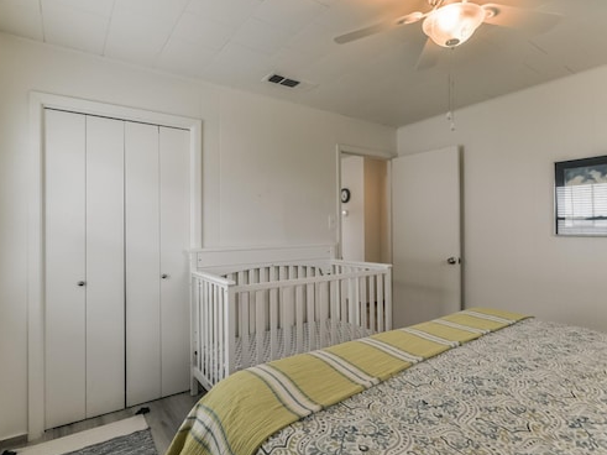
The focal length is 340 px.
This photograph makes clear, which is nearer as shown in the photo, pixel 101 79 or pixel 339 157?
pixel 101 79

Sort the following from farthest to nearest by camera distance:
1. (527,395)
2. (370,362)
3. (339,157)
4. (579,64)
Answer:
(339,157) > (579,64) > (370,362) > (527,395)

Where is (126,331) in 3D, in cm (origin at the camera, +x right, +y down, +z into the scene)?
(-121, 72, 238)

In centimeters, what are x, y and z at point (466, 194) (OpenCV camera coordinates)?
(157, -31, 327)

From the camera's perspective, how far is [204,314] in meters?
2.33

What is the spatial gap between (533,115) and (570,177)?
597mm

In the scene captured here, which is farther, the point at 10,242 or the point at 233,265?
the point at 233,265

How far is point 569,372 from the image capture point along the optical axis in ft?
4.22

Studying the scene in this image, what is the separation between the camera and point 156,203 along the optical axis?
2494mm

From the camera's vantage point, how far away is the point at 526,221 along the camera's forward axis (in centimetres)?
284

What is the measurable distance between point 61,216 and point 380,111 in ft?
9.11

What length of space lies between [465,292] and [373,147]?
5.74ft

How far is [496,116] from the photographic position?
3.03 m

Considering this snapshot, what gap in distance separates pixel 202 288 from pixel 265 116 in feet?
5.08

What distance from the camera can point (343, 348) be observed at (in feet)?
5.11

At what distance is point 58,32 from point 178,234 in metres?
1.39

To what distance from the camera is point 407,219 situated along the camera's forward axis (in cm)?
370

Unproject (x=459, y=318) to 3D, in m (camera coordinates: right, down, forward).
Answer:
(0.91, 0.53, 1.98)

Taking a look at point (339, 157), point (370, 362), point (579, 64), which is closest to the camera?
point (370, 362)

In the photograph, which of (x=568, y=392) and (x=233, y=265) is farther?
(x=233, y=265)

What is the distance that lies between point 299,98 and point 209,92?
0.77 m

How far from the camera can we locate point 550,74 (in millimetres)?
2539

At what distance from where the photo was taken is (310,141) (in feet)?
10.7
